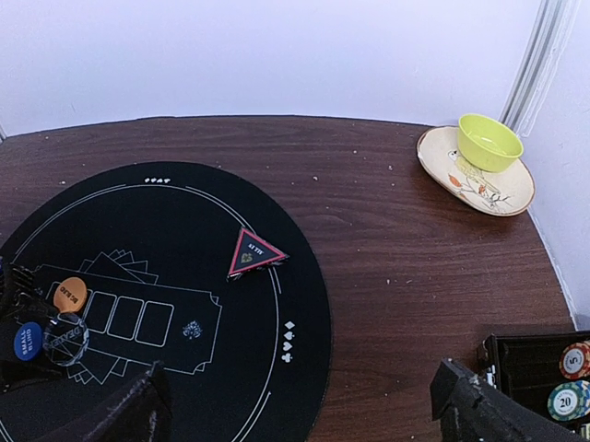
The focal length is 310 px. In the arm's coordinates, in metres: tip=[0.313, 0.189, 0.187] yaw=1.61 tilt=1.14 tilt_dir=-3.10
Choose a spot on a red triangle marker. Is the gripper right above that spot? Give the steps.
Red triangle marker: at (254, 252)
Where the gripper would land: (306, 423)
Error right in the image: about -0.050 m
Error up in the image: about 0.169 m
Image right, in the arm's axes = (cos(yaw), sin(yaw)) = (cos(1.61), sin(1.61)) = (-0.039, 0.999)
Image up, in the arm's axes = (-sin(yaw), cos(yaw)) = (-0.999, -0.039)
Move = error right * image right + error up * image up = -0.050 * (-0.039, 0.999) + 0.169 * (-0.999, -0.039) = (-0.167, -0.057) m
Goal = tip + move = (0.313, 0.189) + (-0.167, -0.057) = (0.146, 0.132) m
Length of the move = sqrt((-0.167)^2 + (-0.057)^2) = 0.176 m
Lined up (within 0.02 m)? 0.176 >= 0.02, so no
